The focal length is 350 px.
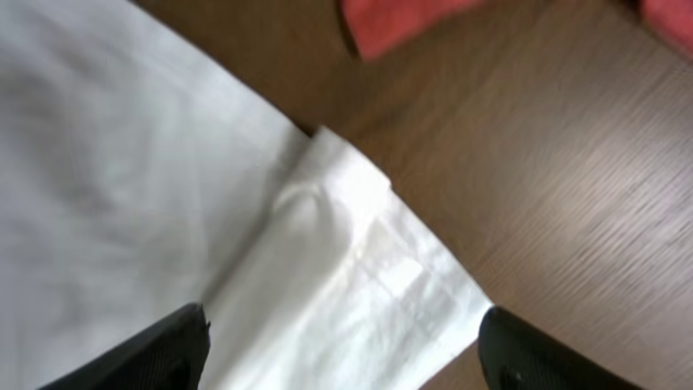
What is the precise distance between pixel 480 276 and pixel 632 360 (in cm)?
8.5

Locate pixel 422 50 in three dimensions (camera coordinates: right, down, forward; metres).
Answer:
(0.035, -0.063, 0.153)

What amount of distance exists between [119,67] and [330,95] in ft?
0.332

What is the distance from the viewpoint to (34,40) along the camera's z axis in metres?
0.166

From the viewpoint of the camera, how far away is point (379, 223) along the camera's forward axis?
0.547 ft

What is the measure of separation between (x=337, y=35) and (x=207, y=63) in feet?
0.200

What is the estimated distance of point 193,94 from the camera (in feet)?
0.537

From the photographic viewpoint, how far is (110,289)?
18.3 centimetres

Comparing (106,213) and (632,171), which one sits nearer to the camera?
(632,171)

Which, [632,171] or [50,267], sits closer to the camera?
[632,171]

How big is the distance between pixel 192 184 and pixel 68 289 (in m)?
0.092

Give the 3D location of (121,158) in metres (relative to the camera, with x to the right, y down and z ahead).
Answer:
(-0.109, -0.017, 0.171)

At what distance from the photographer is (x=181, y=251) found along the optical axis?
0.578ft

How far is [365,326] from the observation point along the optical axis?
175mm

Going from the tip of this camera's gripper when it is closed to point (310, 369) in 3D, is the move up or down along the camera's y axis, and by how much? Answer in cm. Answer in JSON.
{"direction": "down", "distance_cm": 5.6}

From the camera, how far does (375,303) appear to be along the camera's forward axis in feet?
0.568

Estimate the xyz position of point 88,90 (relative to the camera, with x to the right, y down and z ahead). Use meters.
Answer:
(-0.123, -0.050, 0.167)

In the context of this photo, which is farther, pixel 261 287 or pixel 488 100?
pixel 261 287

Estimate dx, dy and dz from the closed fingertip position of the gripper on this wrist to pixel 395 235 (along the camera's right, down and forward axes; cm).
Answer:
(2.5, -1.5, 7.2)

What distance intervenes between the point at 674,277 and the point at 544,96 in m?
0.104

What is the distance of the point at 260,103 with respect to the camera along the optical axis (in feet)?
0.532

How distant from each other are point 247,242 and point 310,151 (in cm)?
5.5

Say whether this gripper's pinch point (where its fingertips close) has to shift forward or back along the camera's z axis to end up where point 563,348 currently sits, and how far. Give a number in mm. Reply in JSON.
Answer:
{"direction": "back", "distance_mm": 26}

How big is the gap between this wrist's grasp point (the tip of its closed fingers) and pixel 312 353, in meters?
0.098

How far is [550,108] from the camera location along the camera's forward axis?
0.153 meters
